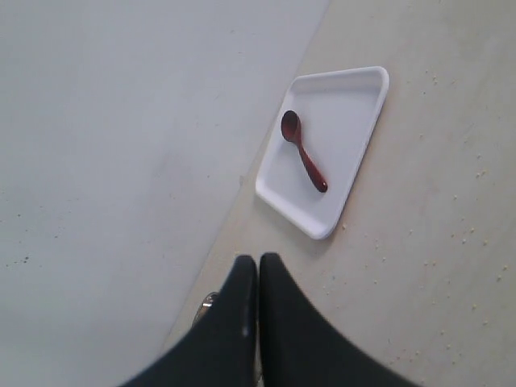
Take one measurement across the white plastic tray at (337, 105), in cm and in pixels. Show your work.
Actual span ~ 20.0 cm
Edge pixels: (288, 219), (345, 70)
Apparent span = sqrt((345 - 288)**2 + (219 - 70)**2) = 160 px
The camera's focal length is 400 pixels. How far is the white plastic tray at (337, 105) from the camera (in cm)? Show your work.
Depth = focal length * actual span / apparent span = 400 * 20.0 / 160 = 50.0 cm
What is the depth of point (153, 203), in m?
0.717
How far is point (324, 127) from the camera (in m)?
0.514
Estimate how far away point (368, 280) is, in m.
0.352
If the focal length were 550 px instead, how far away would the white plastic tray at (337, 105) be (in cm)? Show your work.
Depth = focal length * actual span / apparent span = 550 * 20.0 / 160 = 68.8 cm
